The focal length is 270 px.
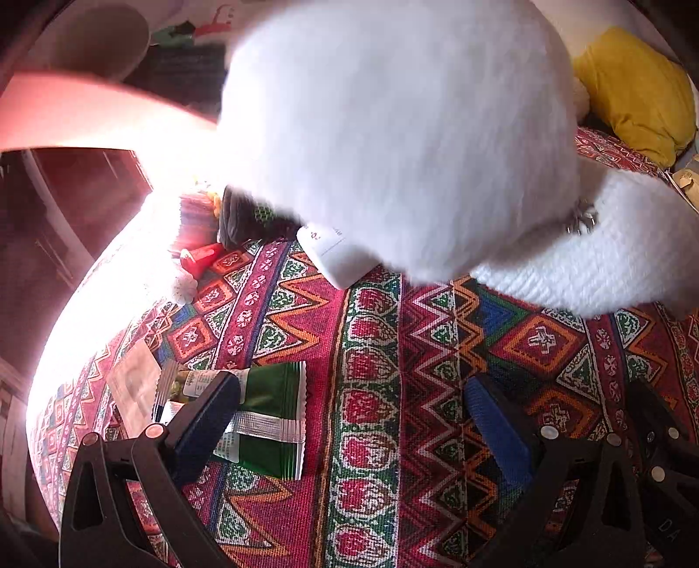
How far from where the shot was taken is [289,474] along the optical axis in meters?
0.09

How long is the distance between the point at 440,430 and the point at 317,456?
49mm

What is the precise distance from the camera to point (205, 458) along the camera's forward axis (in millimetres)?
71

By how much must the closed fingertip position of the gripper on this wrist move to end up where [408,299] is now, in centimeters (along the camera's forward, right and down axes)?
(0.2, 3.0, -3.3)

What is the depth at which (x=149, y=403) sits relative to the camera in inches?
4.86

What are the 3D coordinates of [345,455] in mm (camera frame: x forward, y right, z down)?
(91, -1, 62)

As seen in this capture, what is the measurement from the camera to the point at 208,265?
0.20 metres

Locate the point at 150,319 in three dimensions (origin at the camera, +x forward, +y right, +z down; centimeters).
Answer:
(17.6, -16.2, 1.9)

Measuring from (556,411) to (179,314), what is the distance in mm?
231

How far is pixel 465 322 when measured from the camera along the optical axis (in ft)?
0.39

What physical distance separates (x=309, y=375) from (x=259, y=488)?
0.06m

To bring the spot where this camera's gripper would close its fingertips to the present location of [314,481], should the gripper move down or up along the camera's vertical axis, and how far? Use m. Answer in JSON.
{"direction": "down", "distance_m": 0.038}

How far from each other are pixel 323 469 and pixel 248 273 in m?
0.14

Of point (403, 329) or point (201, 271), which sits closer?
point (403, 329)

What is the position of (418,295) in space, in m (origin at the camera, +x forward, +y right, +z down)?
(0.133, 0.035, 0.000)

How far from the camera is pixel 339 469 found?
0.09 meters

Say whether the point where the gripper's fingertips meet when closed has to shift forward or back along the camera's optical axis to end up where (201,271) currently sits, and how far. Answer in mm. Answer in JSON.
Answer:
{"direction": "forward", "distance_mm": 60}

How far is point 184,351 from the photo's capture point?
0.15 m

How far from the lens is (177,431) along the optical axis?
66 mm

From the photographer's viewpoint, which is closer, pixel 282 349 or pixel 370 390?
pixel 370 390

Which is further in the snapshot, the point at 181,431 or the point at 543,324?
the point at 543,324

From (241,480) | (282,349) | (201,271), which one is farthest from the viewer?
(201,271)

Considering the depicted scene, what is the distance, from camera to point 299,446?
0.10 m

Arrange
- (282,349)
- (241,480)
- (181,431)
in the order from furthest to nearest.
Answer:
1. (282,349)
2. (241,480)
3. (181,431)

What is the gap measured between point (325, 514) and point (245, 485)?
38mm

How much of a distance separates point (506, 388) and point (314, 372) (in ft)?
0.28

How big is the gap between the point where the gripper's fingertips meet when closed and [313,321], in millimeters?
29
